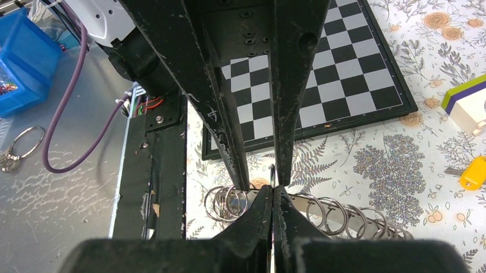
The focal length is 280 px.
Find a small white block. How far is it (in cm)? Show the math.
Pixel: (469, 116)
Edges: (462, 130), (483, 89)
Span in the image = √((483 - 462)² + (130 - 89)²) = 46 px
Actual span ≈ 5.5 cm
Distance from the camera = focal length × actual span / span in the image = 280 × 5.5 / 46 = 33.5 cm
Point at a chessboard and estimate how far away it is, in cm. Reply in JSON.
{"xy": [357, 95], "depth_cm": 40.6}
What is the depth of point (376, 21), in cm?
46.7
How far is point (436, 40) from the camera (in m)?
0.44
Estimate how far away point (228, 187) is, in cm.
41.0
